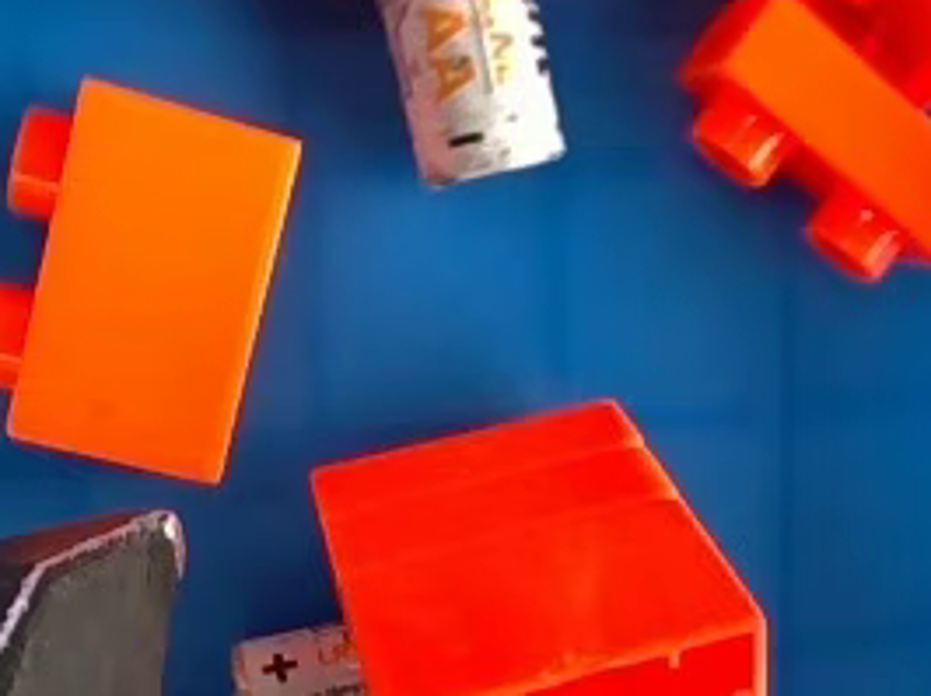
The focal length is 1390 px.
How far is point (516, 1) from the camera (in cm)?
12.1
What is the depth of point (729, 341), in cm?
14.5
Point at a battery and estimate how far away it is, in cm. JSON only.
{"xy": [460, 8], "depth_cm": 11.9}
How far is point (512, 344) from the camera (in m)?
0.14
